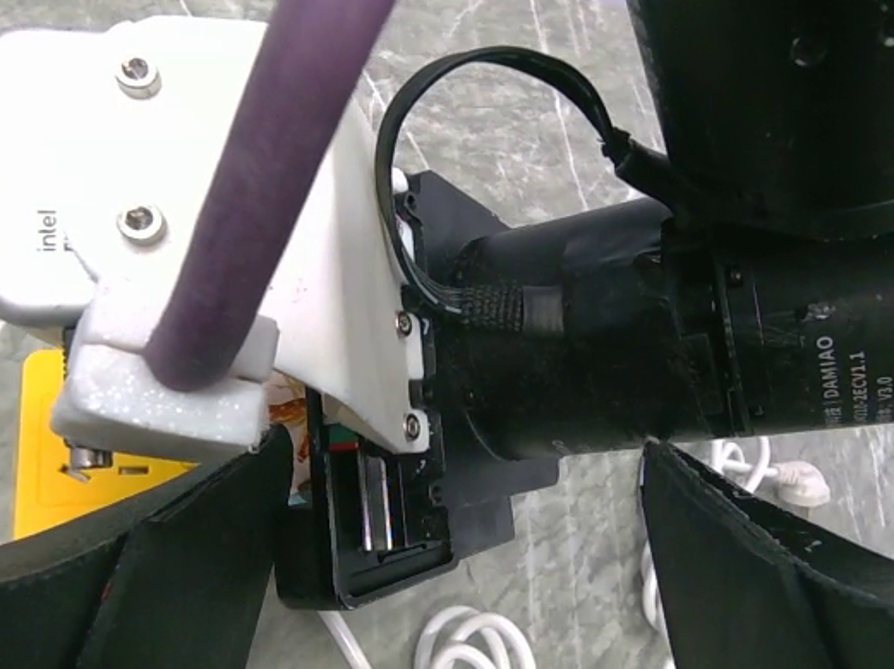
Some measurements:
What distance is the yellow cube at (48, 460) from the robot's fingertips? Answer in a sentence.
That's about 11.7 centimeters.
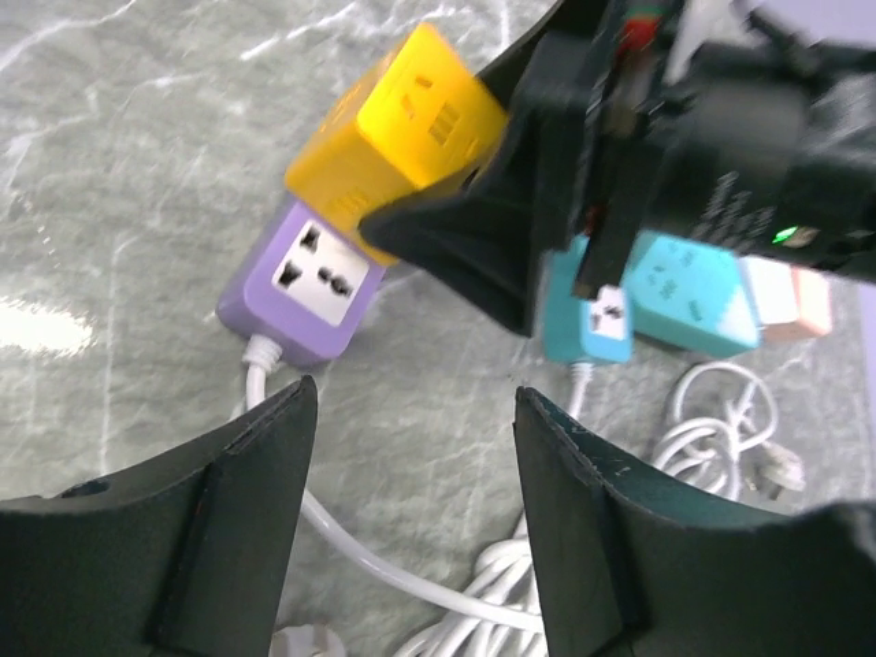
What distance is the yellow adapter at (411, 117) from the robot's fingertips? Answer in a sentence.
That's about 9.5 centimeters.
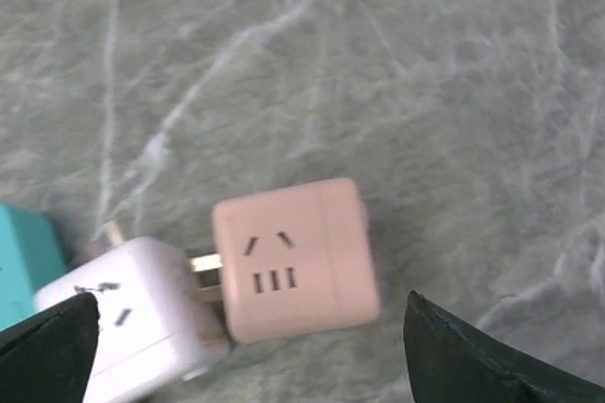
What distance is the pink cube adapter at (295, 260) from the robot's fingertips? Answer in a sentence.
That's about 5.5 centimeters.
